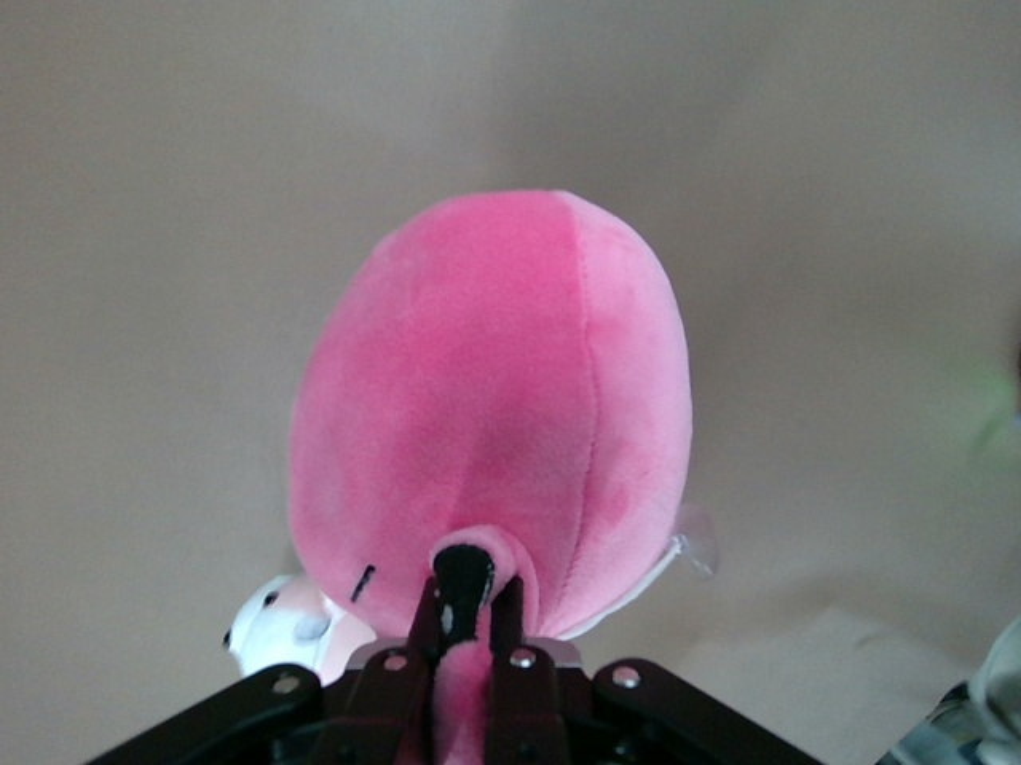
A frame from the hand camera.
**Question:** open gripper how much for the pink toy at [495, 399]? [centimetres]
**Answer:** ~11.8 centimetres

